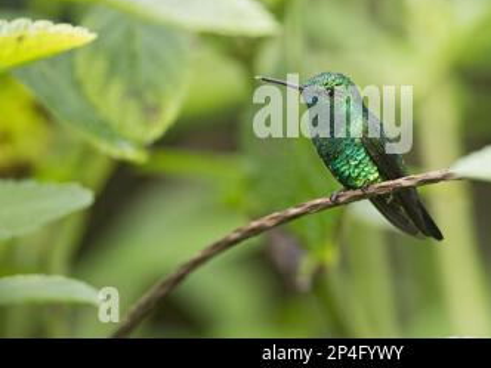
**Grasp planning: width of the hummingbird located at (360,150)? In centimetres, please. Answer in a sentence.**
A gripper closing on the hummingbird located at (360,150) needs an opening of about 2.0 centimetres.

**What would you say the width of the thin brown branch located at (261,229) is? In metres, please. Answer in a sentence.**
The thin brown branch located at (261,229) has a width of 0.004 metres.

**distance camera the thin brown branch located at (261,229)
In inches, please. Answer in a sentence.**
The z-distance from the camera to the thin brown branch located at (261,229) is 19.9 inches.

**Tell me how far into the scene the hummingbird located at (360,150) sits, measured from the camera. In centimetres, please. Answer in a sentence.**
The hummingbird located at (360,150) lies at roughly 53.5 centimetres from the camera.

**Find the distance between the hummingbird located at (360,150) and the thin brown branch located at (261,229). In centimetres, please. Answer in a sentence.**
Taking depth into account, the hummingbird located at (360,150) and the thin brown branch located at (261,229) are 4.7 centimetres apart.

